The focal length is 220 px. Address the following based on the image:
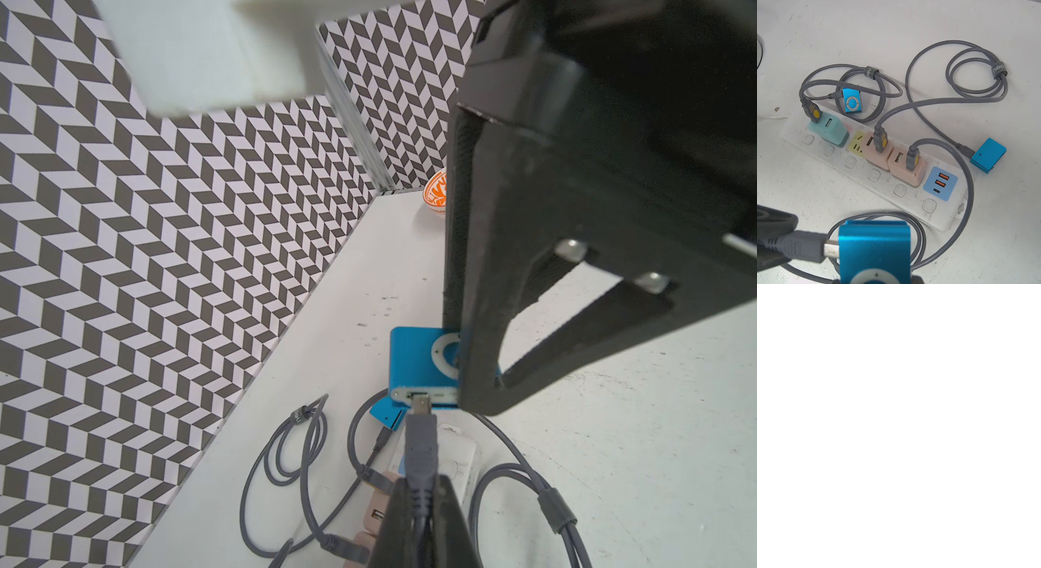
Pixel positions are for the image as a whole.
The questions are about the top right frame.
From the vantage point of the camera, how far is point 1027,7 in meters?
0.446

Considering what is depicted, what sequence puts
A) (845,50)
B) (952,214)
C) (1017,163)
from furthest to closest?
(845,50) → (1017,163) → (952,214)

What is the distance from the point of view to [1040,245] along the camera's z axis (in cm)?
28.7

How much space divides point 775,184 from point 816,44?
0.972 ft

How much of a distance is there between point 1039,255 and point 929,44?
356mm

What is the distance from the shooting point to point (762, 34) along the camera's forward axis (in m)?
0.498

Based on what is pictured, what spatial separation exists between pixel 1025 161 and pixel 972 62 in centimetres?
18.0

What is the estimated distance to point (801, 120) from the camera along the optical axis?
0.359 metres

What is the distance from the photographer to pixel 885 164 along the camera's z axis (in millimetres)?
293

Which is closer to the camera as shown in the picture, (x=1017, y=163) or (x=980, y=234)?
(x=980, y=234)

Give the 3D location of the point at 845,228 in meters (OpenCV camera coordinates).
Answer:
(-0.023, 0.034, 0.086)

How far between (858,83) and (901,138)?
13.7cm

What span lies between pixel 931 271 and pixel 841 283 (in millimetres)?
227

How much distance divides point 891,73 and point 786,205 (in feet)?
0.945

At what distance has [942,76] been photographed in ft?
1.339

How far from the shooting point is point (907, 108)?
1.250ft

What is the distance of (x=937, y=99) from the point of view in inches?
15.02

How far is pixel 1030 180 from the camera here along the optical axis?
12.69 inches

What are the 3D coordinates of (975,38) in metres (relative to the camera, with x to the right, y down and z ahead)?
(0.131, -0.170, 0.440)

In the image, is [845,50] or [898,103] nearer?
[898,103]

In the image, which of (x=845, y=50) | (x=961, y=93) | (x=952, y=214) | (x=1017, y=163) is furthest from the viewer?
(x=845, y=50)

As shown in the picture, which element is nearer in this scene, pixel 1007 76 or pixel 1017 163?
pixel 1017 163

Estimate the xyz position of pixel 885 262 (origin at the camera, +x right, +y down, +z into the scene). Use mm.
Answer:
(-6, 47, 86)
